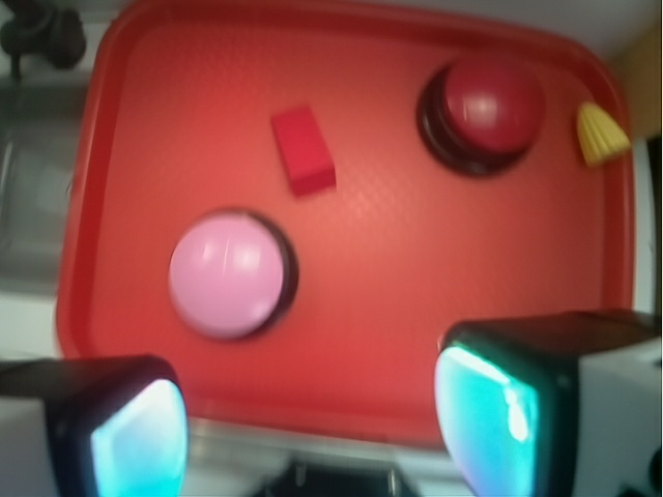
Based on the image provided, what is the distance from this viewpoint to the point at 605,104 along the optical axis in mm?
246

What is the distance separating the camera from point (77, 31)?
0.24 metres

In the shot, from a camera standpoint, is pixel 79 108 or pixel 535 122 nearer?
pixel 535 122

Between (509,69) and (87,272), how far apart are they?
31.8 cm

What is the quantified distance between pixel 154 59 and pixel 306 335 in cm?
23.4

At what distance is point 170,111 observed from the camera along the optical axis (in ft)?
0.80

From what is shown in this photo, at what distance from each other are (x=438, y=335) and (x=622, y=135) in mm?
198

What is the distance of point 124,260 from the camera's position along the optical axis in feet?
0.77

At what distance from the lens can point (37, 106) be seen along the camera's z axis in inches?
9.86

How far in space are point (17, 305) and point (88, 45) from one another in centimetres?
21.1

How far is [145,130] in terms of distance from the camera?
24.3cm

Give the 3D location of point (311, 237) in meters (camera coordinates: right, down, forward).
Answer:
(-0.002, -0.011, 0.238)

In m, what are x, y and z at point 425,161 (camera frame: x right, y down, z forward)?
(0.079, -0.067, 0.244)

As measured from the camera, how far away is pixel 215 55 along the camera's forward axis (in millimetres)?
249

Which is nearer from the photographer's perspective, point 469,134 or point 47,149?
point 469,134

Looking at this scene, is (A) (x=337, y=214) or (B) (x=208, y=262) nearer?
(B) (x=208, y=262)

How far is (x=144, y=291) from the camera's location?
0.23 m

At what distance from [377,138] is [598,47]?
0.20m

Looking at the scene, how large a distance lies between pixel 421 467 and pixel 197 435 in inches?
6.00

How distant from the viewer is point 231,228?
8.22 inches

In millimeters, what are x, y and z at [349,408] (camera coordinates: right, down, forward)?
(23, 104, 227)
